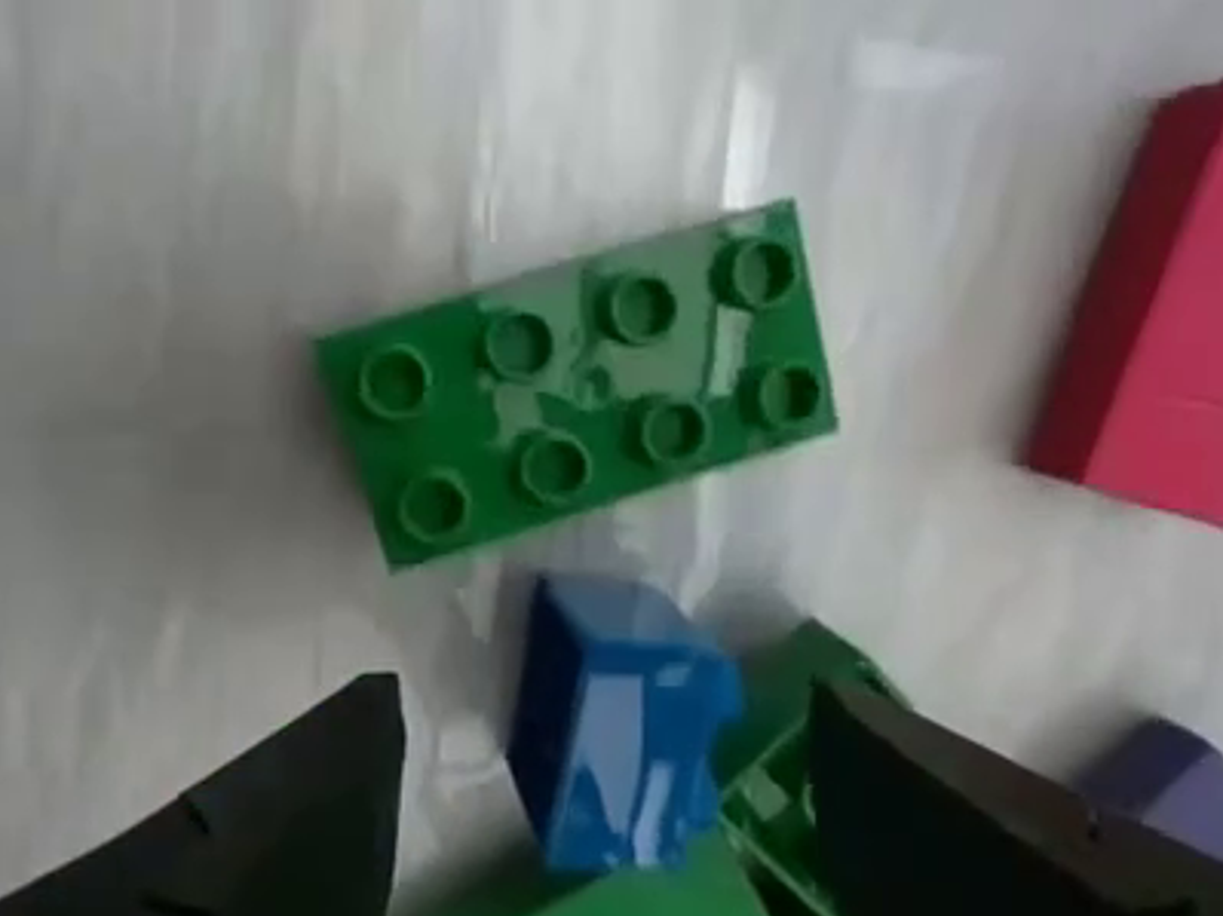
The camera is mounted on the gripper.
> Can I get the width of the green block near 593,381 in m? Leave out the unit.
0.031
> Find the depth of the purple block near 1166,779. Use m. Leave out the unit.
0.167
> Where along the depth axis is the small blue block near 626,703, counting from the camera in m? Leave out the unit.
0.130
> What's the physical length of the green block near 593,381 in m? Leave out the unit.
0.063
> Depth reading at the green block near 593,381 in m? Leave out the unit.
0.129
